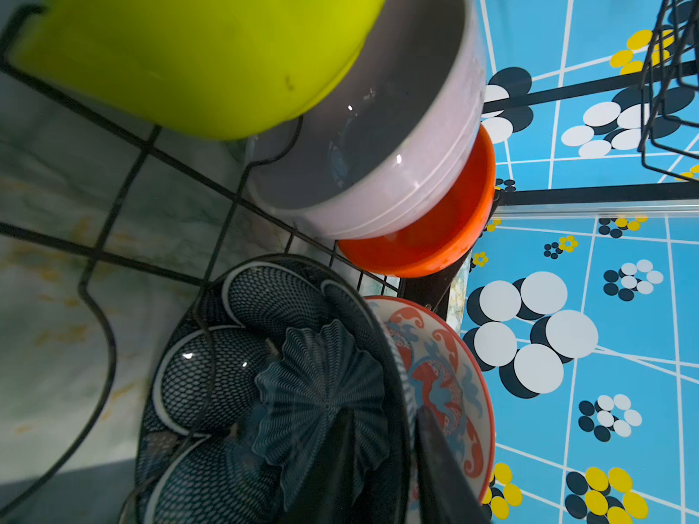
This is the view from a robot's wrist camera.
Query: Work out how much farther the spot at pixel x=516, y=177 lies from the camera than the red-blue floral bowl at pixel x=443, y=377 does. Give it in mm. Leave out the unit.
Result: 343
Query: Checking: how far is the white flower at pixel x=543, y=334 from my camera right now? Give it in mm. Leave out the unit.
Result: 491
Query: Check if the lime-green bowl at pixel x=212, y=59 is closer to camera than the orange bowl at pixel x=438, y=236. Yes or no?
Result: yes
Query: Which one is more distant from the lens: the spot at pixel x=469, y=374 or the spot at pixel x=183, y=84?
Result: spot at pixel x=469, y=374
